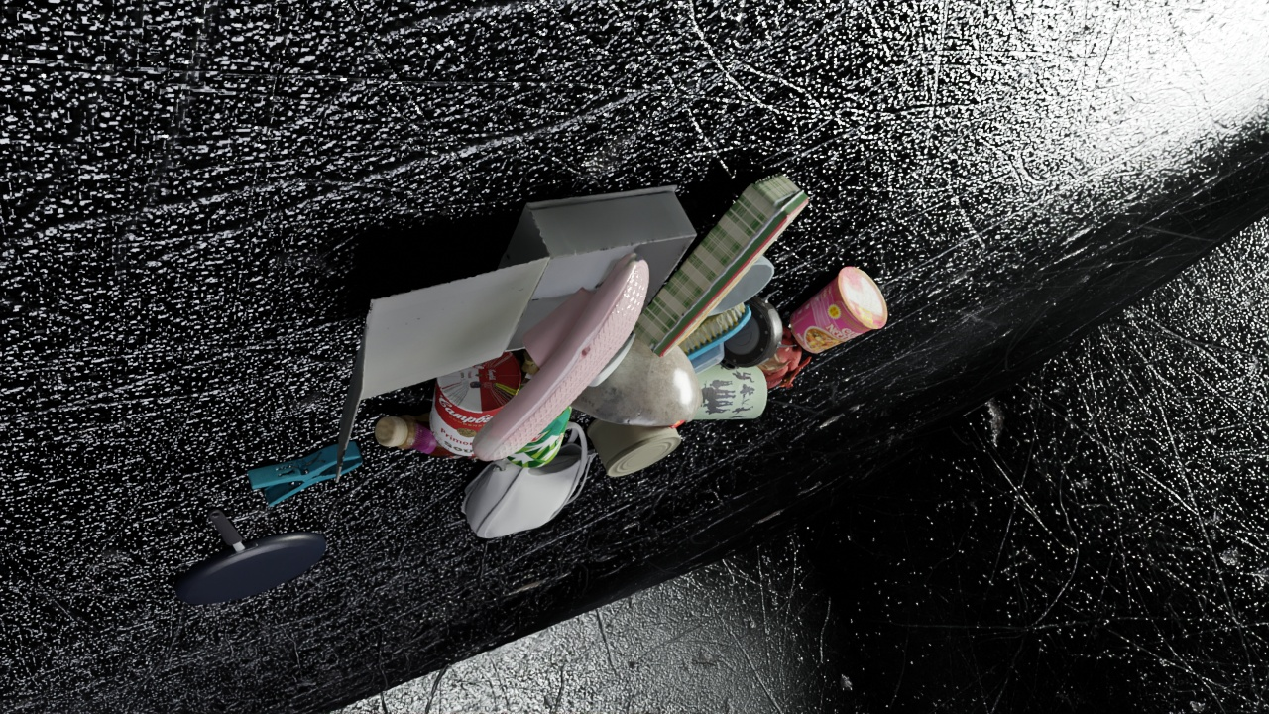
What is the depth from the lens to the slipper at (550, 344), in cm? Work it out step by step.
Edge pixels: (650, 271), (473, 447)
Real size across the line of sight ~ 21.1 cm
Size in the image = sqrt((650 - 473)**2 + (447 - 271)**2) = 250 px
Focal length ~ 910 px
Depth = focal length * real size / size in the image = 910 * 21.1 / 250 = 76.8 cm
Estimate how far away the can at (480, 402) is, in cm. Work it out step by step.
Edge pixels: (510, 352), (441, 447)
Real size across the line of sight ~ 12.6 cm
Size in the image = sqrt((510 - 441)**2 + (447 - 352)**2) = 117 px
Depth = focal length * real size / size in the image = 910 * 12.6 / 117 = 98.0 cm
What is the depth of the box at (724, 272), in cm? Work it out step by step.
Edge pixels: (791, 180), (646, 345)
Real size across the line of sight ~ 22.2 cm
Size in the image = sqrt((791 - 646)**2 + (345 - 180)**2) = 220 px
Depth = focal length * real size / size in the image = 910 * 22.2 / 220 = 91.8 cm
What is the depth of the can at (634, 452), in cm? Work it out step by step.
Edge pixels: (587, 434), (681, 442)
Real size across the line of sight ~ 14.4 cm
Size in the image = sqrt((681 - 587)**2 + (442 - 434)**2) = 94 px
Depth = focal length * real size / size in the image = 910 * 14.4 / 94 = 139.4 cm
